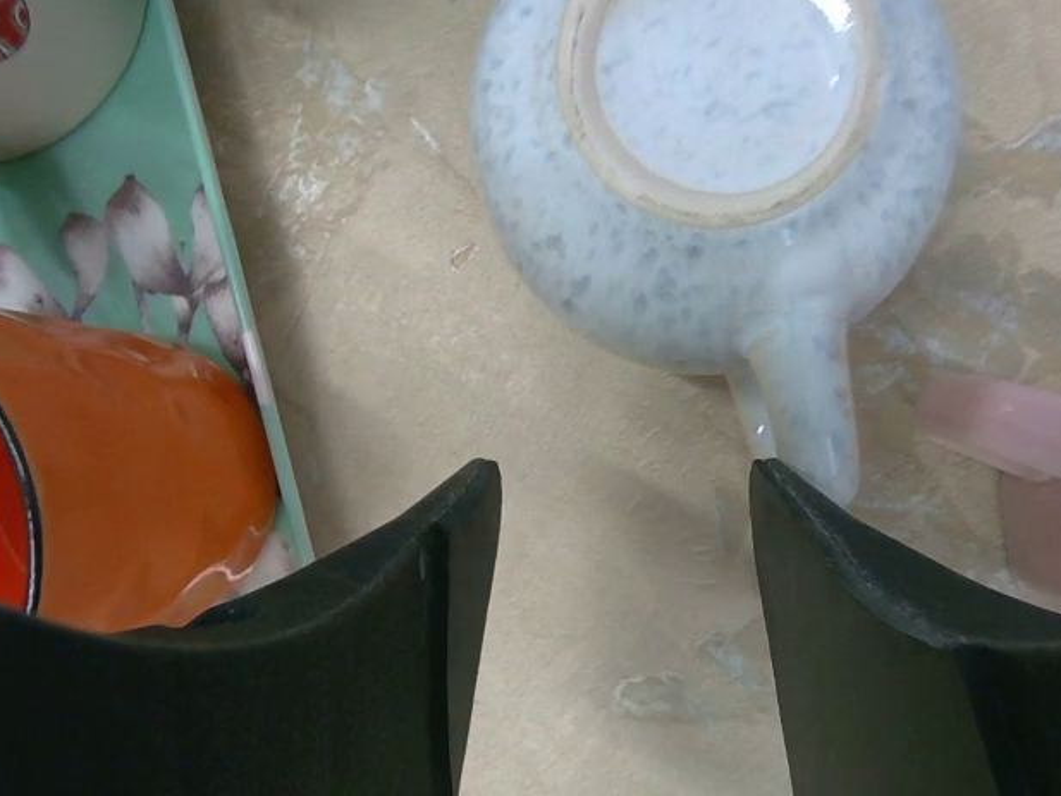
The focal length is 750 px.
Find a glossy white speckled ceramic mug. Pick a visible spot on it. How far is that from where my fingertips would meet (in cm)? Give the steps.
Where the fingertips would meet: pixel (625, 472), depth ≈ 15.0 cm
Glossy white speckled ceramic mug: pixel (717, 107), depth ≈ 11.8 cm
Ahead = object depth - fingertip depth = 11.8 - 15.0 = -3.2 cm
Right of the fingertips ≈ 1.5 cm
Down from the fingertips ≈ -6.1 cm
Straight-line distance = √(ahead² + right² + down²) = √((-3.2)² + 1.5² + (-6.1)²) = 7.0 cm
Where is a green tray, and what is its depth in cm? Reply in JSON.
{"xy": [124, 172], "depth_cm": 20.7}
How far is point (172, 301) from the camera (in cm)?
20.7
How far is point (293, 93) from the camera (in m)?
0.209
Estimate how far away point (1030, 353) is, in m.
0.201
